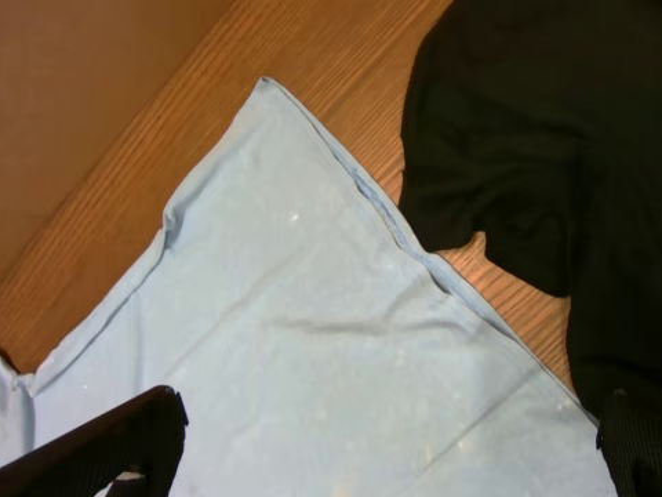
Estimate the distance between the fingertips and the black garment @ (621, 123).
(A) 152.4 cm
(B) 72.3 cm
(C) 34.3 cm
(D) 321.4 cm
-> C
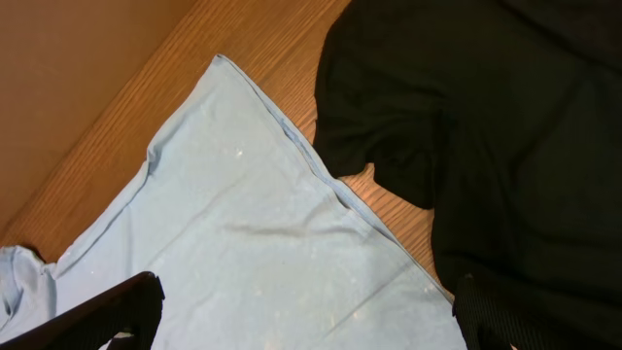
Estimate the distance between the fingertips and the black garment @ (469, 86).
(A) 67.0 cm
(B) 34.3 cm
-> B
